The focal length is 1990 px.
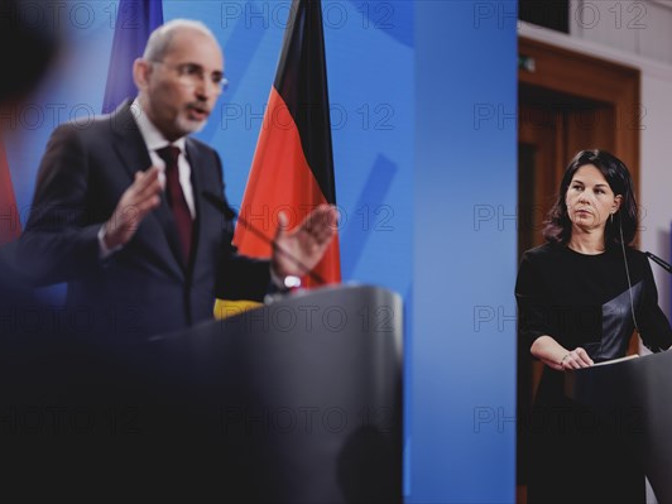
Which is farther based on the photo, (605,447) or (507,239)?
(507,239)

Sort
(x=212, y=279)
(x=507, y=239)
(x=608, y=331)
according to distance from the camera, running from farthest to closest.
(x=507, y=239)
(x=608, y=331)
(x=212, y=279)

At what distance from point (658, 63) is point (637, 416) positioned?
590 centimetres

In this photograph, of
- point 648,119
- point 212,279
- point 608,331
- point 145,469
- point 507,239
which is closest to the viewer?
point 145,469

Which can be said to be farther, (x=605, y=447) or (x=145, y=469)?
(x=605, y=447)

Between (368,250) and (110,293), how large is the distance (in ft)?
5.46

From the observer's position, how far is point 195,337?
11.4 ft

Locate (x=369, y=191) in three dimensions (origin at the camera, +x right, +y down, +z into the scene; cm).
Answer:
(9, -17, 555)

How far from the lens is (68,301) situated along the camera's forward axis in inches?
154

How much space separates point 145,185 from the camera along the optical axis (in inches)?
154

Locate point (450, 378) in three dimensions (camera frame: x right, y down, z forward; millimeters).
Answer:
(350, 386, 6077)

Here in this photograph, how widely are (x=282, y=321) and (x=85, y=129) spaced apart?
2.58 feet

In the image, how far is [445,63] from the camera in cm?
600

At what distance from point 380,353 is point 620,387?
909 millimetres

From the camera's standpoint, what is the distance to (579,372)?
461 centimetres

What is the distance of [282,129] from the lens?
5.10 metres

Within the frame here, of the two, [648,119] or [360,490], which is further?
[648,119]

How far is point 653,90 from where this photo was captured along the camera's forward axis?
10.0m

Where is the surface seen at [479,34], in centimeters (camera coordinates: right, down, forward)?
(45, -68, 623)

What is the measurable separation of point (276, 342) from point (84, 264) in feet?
1.86

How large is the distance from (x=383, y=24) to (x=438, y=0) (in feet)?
1.40

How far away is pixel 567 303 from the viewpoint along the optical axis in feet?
17.1

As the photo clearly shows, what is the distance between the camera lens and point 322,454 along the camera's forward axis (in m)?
3.55
